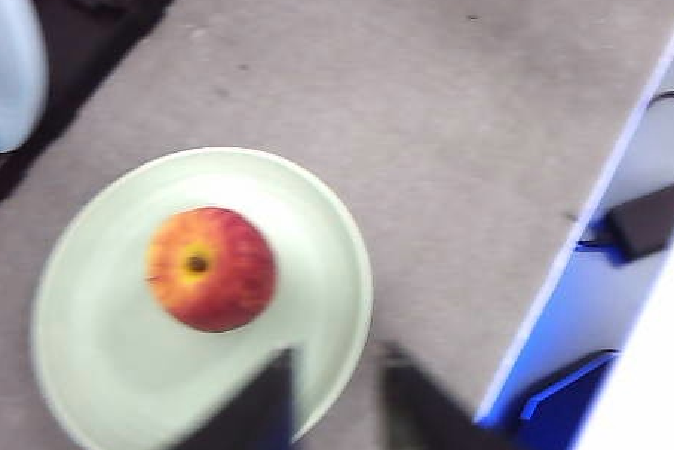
Q: Quick one: the green plate at (131, 379) or the apple at (211, 263), which is farther out from the camera? Answer in a sentence.
A: The green plate is the more distant one.
Q: Quick check: the apple at (211, 263) wider than 4 cm? (yes/no)
A: yes
